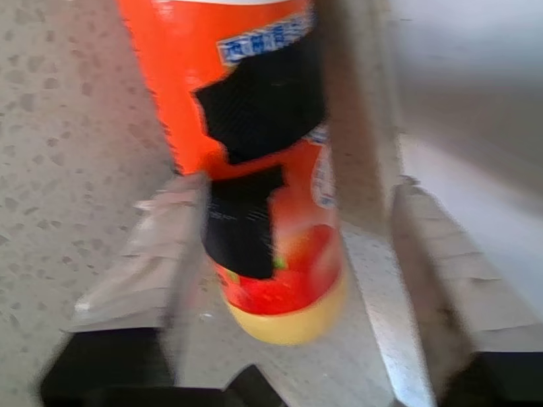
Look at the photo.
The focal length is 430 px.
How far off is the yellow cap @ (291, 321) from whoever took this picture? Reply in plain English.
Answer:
The yellow cap @ (291, 321) lies at roughly 16.3 cm from the camera.
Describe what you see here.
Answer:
An orange and red container with a pale yellow end and black patches sits between two gripper fingers wrapped in pale material, over a speckled surface.
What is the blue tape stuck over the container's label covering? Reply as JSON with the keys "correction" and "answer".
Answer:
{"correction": "The tape is black, not blue.", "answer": "It covers parts of the container's label."}
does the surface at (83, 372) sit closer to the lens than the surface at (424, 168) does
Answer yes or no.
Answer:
yes
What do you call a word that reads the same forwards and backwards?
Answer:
A palindrome
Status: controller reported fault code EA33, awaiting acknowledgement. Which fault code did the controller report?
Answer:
EA33
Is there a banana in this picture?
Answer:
No, there isn't.
